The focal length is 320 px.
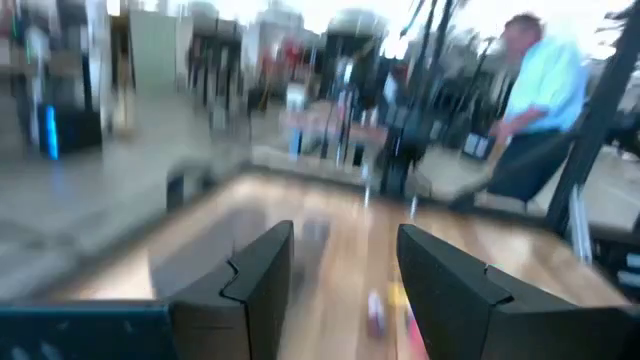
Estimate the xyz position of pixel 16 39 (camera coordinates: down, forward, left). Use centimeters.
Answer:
(-121.7, 273.5, 259.8)

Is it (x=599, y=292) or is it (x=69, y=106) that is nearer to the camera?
(x=599, y=292)

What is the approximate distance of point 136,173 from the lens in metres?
2.858

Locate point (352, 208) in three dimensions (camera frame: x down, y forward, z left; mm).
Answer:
(62, 774, -73)

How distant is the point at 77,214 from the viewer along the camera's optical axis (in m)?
2.136

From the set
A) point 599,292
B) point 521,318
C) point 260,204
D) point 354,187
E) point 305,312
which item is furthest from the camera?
point 354,187

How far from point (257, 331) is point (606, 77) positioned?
2.723ft

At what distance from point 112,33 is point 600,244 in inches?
174.51

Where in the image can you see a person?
(534,110)

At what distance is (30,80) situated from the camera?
9.317ft

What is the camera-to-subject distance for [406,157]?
74.0 centimetres

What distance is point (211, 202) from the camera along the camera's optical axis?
0.697 meters

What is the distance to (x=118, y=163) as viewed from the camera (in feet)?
9.928

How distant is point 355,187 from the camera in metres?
0.928

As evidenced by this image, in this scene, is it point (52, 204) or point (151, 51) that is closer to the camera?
point (52, 204)

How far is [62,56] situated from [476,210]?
12.590ft

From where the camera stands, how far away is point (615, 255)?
2.385ft

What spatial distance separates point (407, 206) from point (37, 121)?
3400mm
